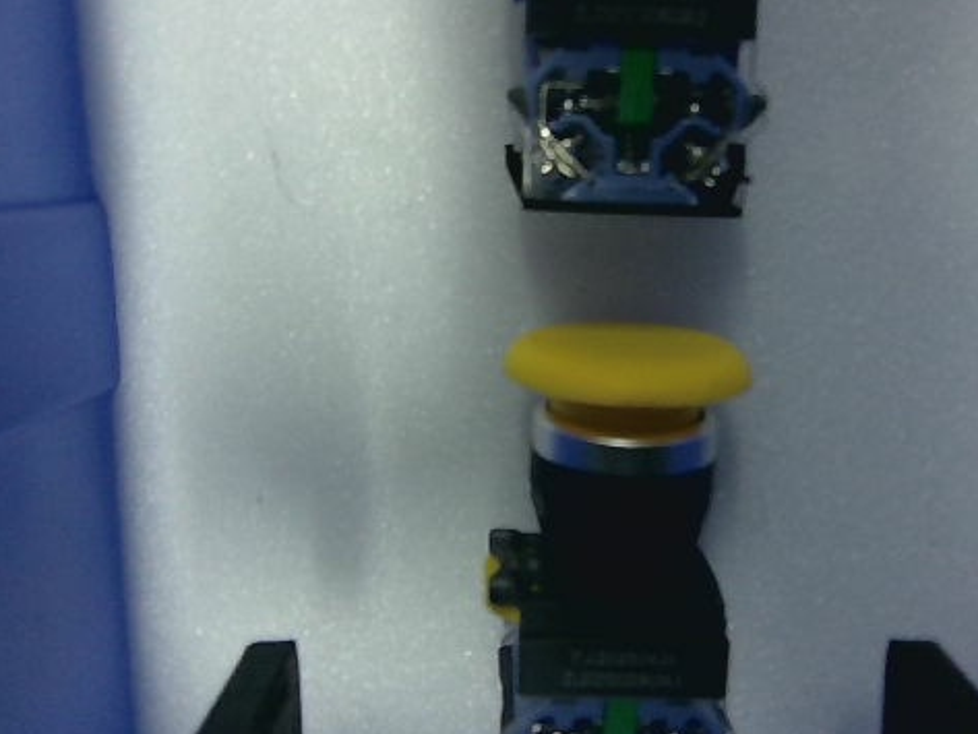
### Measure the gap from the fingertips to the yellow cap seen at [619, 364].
2.0 in

